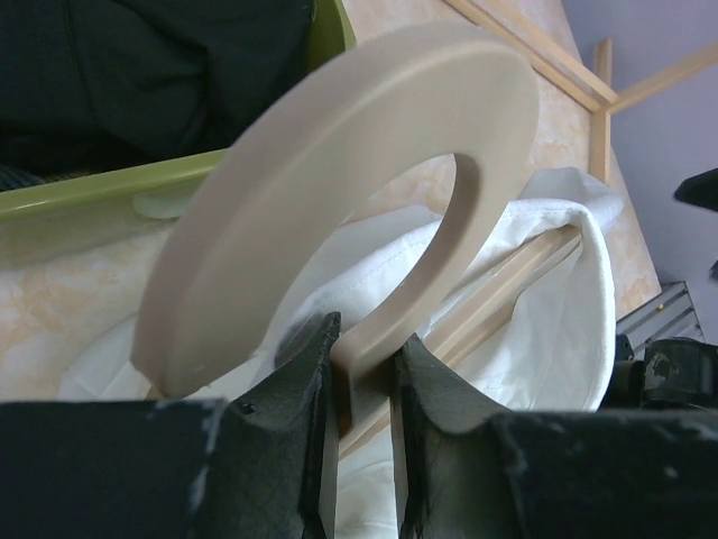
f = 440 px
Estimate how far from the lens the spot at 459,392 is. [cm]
8 centimetres.

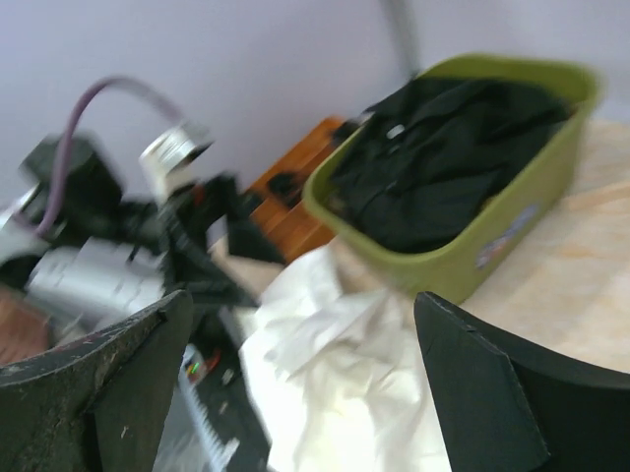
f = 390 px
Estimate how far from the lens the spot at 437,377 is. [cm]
12 centimetres.

